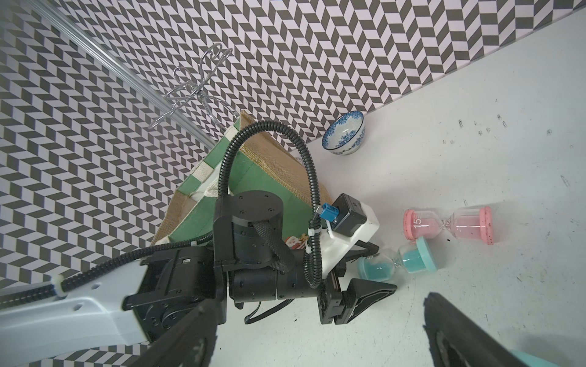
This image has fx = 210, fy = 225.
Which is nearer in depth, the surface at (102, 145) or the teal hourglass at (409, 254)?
the teal hourglass at (409, 254)
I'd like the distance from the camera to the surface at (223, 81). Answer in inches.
about 25.1 inches
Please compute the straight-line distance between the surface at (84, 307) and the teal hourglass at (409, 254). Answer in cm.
about 33.8 centimeters
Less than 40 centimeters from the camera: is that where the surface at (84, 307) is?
yes
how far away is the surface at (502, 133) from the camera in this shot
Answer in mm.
about 315 millimeters
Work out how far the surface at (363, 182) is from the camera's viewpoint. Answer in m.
about 0.435 meters
